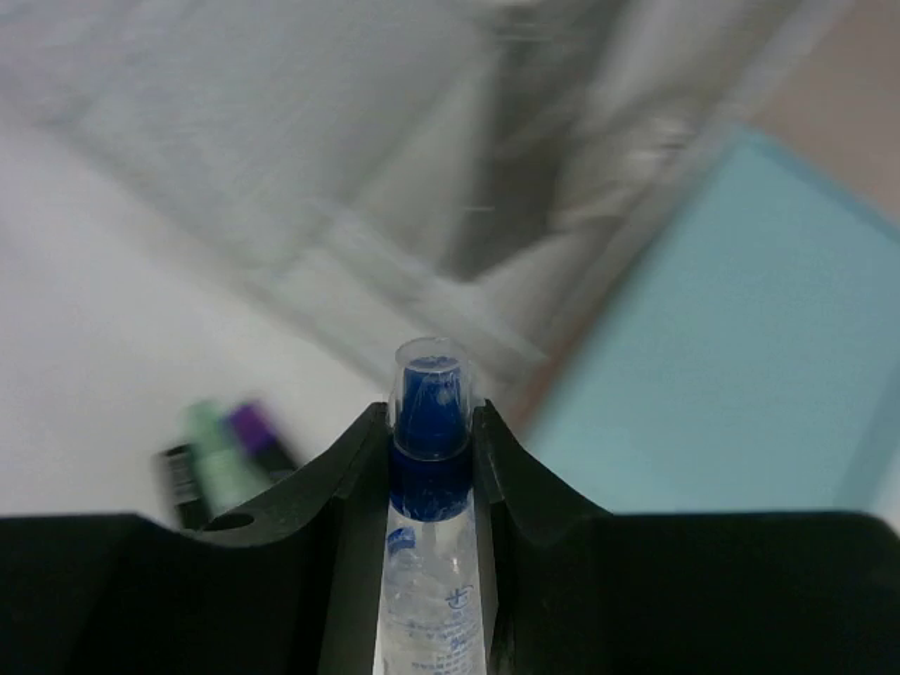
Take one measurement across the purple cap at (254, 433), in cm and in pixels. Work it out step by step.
Actual size ≈ 3.5 cm
Edge pixels: (240, 405), (263, 449)
Apparent size = √((263 − 240)² + (449 − 405)²) = 50 px
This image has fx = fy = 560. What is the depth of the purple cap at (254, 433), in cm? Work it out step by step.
Distance from the camera = focal length × actual size ÷ apparent size = 560 × 3.5 ÷ 50 = 39.2 cm
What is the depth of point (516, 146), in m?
0.45
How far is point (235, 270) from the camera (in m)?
0.41
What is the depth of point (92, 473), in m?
0.37
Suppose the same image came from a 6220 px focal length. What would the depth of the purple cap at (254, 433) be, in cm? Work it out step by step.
Distance from the camera = focal length × actual size ÷ apparent size = 6220 × 3.5 ÷ 50 = 435.4 cm
